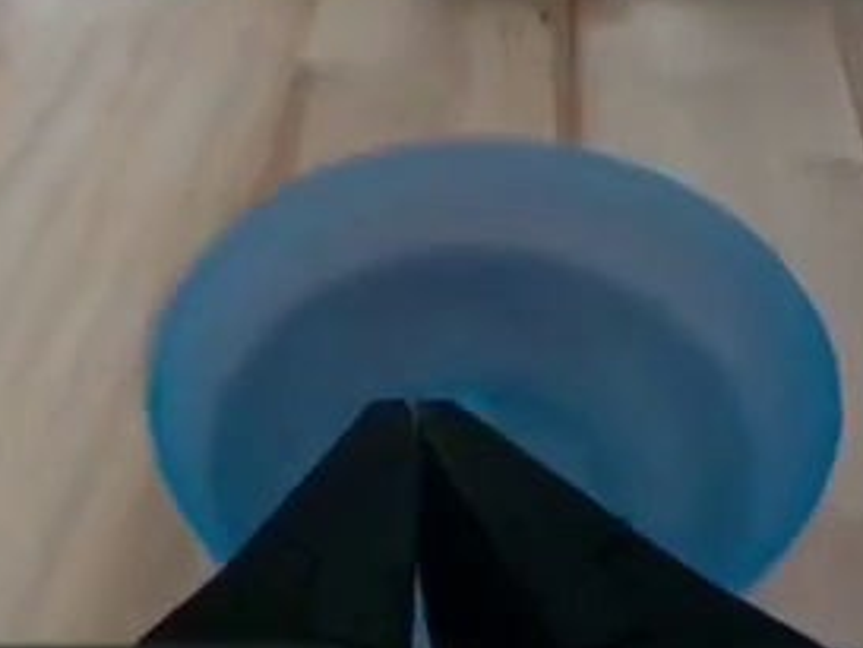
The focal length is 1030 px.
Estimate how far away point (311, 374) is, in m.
0.315
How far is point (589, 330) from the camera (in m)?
0.326
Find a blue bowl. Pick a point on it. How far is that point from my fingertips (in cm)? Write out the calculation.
Where the fingertips would meet: at (431, 460), depth ≈ 11.0 cm
Blue bowl: at (494, 368), depth ≈ 33.4 cm
Forward = object depth − fingertip depth = 33.4 − 11.0 = 22.4 cm
Right of the fingertips ≈ 4.1 cm
Down from the fingertips ≈ 0.9 cm
Total distance = √(forward² + right² + down²) = √(22.4² + 4.1² + 0.9²) = 22.8 cm
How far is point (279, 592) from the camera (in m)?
0.065
